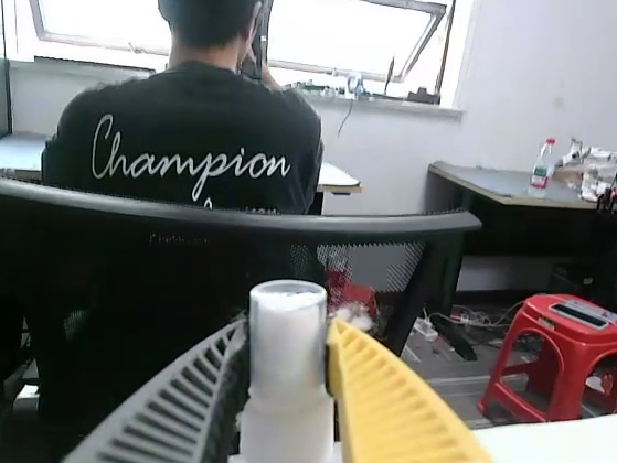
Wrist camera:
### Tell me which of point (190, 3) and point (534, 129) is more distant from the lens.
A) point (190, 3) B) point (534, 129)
B

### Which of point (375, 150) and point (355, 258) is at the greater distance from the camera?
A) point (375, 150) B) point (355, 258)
A

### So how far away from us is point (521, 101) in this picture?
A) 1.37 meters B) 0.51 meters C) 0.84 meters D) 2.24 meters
D

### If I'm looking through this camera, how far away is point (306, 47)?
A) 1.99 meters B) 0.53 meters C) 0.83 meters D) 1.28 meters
A

